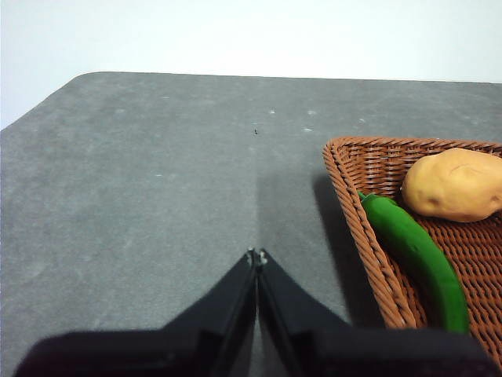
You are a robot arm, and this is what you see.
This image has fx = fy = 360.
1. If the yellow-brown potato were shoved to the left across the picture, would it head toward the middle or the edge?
the middle
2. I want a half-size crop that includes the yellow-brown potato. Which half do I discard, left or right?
left
